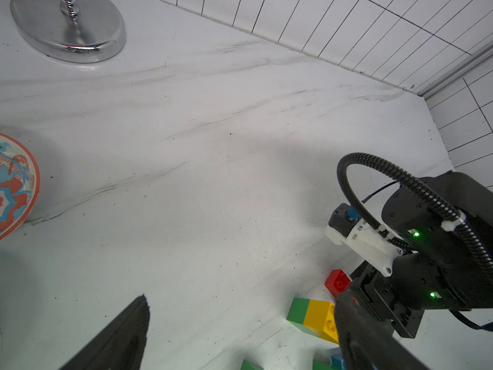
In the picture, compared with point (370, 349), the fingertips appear higher.
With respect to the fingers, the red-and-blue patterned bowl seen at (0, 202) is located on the left.
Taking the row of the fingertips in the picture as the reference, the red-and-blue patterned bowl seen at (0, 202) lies above it.
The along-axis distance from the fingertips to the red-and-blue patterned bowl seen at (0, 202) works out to 130 millimeters.
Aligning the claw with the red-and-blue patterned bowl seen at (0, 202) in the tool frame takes 251 millimeters left and 27 millimeters down.
